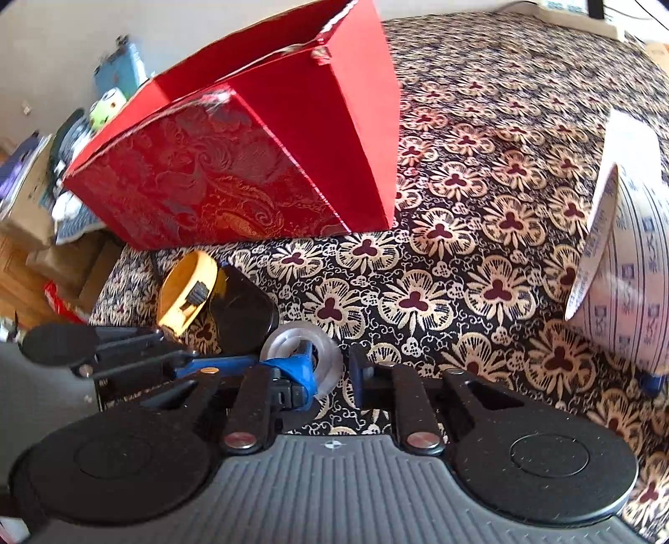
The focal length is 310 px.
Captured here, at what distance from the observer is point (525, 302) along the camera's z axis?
0.139m

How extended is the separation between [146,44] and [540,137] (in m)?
0.925

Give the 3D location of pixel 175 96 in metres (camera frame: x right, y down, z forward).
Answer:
(-0.200, -0.221, 0.310)

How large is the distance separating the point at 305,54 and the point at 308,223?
0.366 feet

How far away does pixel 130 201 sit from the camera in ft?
0.703

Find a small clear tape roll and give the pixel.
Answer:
(328,368)

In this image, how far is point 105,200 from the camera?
219 millimetres

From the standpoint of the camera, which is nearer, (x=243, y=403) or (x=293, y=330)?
(x=243, y=403)

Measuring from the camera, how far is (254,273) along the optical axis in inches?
8.40

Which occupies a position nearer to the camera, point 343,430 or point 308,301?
point 343,430

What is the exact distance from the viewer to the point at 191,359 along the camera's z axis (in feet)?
0.459

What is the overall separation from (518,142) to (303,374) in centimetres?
21.9

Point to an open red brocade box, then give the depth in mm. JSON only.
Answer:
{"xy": [233, 167], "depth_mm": 164}

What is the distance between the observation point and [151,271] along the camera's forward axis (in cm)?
26.6

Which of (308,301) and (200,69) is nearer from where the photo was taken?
(308,301)

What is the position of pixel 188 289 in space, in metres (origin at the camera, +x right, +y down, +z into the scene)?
(-0.095, 0.011, 0.187)

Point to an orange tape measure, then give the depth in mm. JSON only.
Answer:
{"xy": [188, 288], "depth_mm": 187}

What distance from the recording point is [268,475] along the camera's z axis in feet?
0.148

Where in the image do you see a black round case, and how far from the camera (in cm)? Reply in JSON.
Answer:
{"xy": [242, 313], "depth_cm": 18.2}

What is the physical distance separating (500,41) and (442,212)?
1.117ft

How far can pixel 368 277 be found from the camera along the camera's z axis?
180mm
